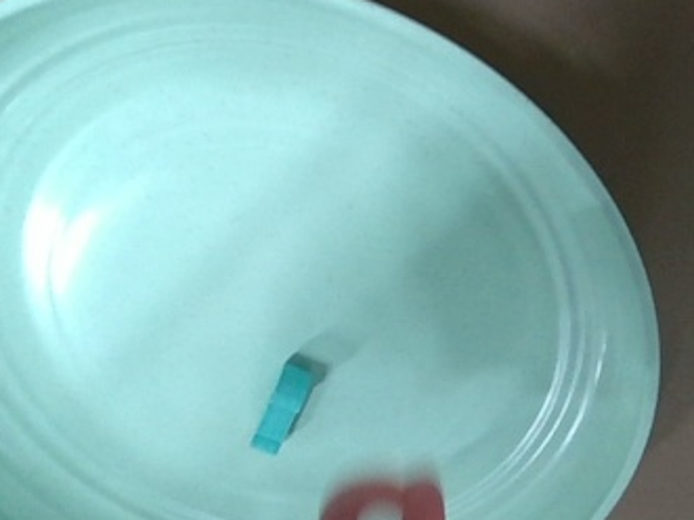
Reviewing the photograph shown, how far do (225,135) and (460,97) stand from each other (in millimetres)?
58

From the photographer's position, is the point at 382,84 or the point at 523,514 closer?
the point at 382,84

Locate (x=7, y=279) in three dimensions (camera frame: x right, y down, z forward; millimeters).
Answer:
(-88, 5, 222)

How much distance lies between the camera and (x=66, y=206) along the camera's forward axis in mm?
210

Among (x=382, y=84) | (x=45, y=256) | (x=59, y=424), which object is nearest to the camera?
(x=382, y=84)

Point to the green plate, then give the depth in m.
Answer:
[70,135], 0.198 m

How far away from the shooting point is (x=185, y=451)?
0.799ft

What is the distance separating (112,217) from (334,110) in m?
0.07

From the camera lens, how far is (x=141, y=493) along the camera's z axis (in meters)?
0.25

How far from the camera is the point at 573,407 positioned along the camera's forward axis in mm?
203

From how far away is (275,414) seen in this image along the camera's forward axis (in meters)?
0.22

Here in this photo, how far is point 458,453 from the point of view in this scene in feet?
0.74

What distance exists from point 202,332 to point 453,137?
89mm

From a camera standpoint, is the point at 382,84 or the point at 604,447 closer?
the point at 382,84

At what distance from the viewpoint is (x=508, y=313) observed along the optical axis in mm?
202

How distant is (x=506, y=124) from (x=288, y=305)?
80mm

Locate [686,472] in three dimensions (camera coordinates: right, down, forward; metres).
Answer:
(0.099, 0.062, 0.227)

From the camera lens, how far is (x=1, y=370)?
23.2 centimetres
